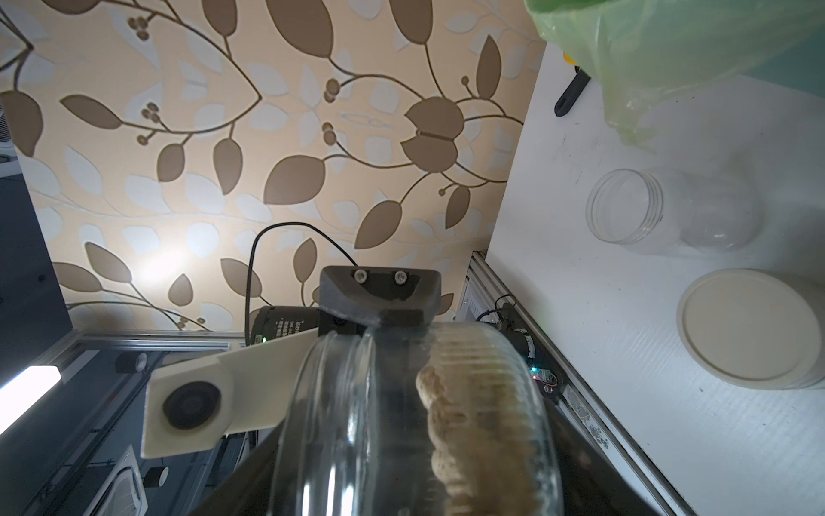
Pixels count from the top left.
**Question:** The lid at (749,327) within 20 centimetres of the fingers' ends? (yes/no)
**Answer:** no

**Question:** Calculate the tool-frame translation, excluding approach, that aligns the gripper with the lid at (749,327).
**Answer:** right by 23.3 centimetres, then down by 4.8 centimetres

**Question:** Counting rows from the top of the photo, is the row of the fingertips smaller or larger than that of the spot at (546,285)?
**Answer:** larger

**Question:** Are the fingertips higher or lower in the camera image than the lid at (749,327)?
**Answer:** lower

